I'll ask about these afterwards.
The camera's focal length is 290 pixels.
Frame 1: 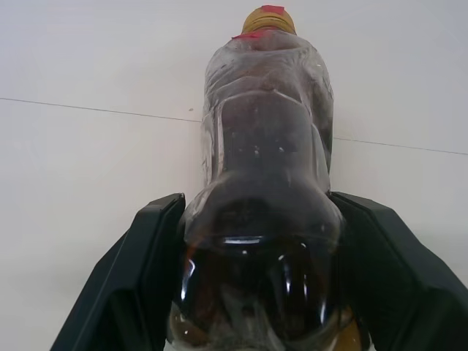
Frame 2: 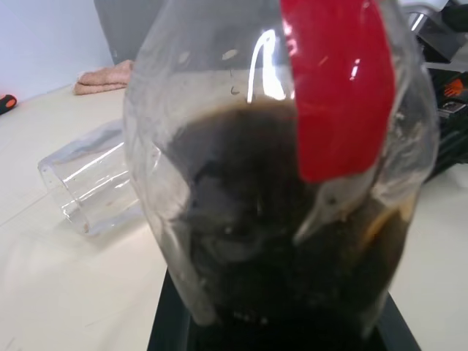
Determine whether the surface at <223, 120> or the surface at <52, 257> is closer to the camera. The nearer one is the surface at <223, 120>.
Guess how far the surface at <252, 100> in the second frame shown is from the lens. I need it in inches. 4.7 in, roughly.
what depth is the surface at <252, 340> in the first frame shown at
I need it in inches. About 2.6 in from the camera.
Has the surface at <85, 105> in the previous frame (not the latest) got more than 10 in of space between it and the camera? No.
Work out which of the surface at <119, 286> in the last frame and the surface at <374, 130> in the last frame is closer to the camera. It's the surface at <374, 130> in the last frame.
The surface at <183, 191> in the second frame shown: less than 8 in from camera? Yes.
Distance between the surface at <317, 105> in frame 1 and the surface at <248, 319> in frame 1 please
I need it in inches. Around 3.0 in, point to point.
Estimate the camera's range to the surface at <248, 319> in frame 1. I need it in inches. The surface at <248, 319> in frame 1 sits about 2.6 in away.
